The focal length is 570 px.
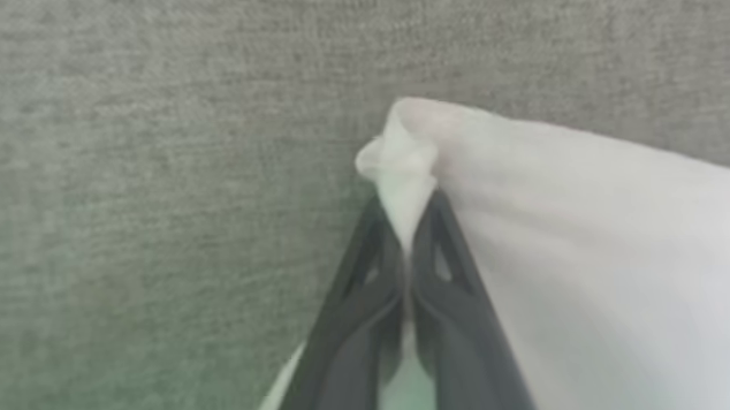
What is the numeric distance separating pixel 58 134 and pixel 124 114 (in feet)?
0.03

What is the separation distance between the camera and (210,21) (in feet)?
0.29

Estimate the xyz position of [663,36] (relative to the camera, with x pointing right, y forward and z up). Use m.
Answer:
(0.050, 0.088, 0.029)

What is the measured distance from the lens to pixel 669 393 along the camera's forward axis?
0.310 ft

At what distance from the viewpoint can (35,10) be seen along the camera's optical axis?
8.9cm

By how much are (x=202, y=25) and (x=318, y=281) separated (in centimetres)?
4.4

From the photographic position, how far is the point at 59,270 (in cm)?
9.3

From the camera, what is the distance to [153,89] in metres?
0.09

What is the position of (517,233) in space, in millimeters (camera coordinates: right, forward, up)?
(26, 93, -5)

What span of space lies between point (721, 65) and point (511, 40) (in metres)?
0.04

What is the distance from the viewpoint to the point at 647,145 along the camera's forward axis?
9.0 centimetres

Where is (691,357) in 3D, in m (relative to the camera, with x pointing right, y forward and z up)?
(0.057, 0.093, -0.027)

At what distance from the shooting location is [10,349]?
0.09m

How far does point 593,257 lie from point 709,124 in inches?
1.21

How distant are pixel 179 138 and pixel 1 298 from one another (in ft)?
0.12

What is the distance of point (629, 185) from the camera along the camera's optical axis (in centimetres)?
9.1

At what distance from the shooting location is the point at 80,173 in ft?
0.30
